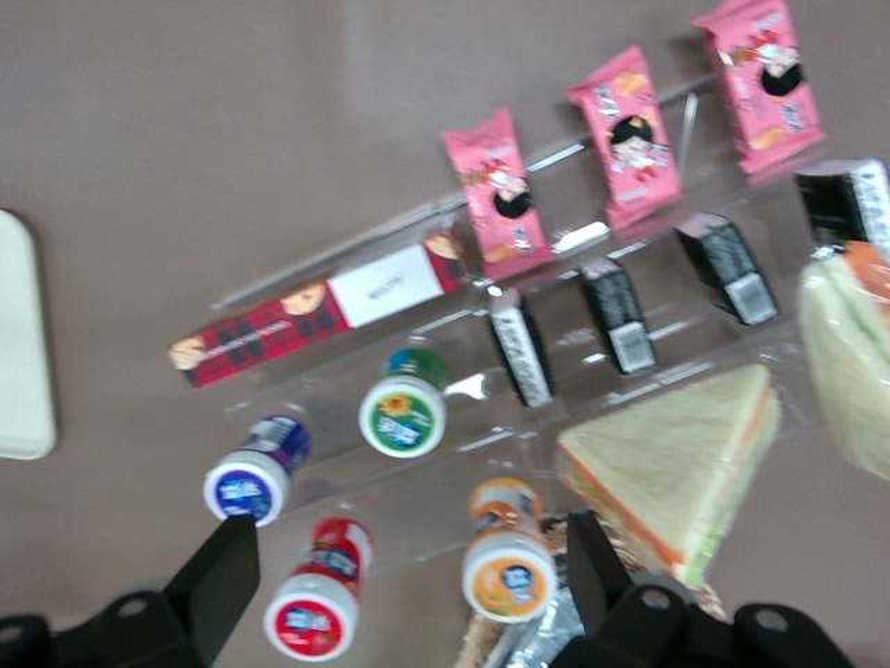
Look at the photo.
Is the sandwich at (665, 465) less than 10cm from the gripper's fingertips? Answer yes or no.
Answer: No
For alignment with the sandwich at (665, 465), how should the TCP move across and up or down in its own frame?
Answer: Right by 13.3cm, down by 4.2cm
